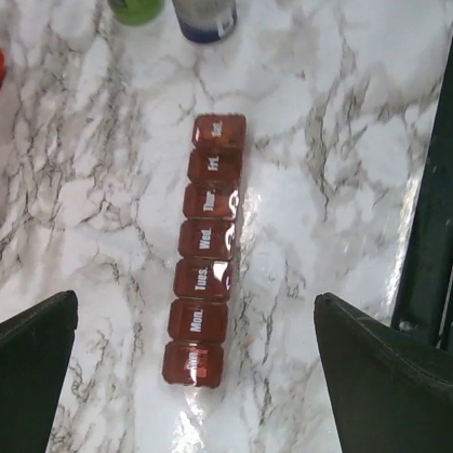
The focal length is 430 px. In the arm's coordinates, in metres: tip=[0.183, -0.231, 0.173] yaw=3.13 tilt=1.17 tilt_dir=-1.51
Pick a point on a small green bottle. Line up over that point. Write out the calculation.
Small green bottle: pixel (136, 5)
Going straight down, the gripper lands at: (243, 342)
Offset right in the image ≈ -0.082 m
Offset up in the image ≈ 0.284 m
Image right, in the arm's axes = (cos(yaw), sin(yaw)) = (cos(3.13), sin(3.13)) = (-1.000, 0.012)
Image up, in the arm's axes = (-sin(yaw), cos(yaw)) = (-0.012, -1.000)
Move = offset right · image right + offset up · image up = -0.082 · (-1.000, 0.012) + 0.284 · (-0.012, -1.000) = (0.079, -0.285) m
New position = tip + move = (0.183, -0.231) + (0.079, -0.285) = (0.262, -0.516) m
Distance to move = √(0.079² + (-0.285)²) = 0.296 m
Already lined up (within 0.02 m)? 0.296 ≥ 0.02, so no
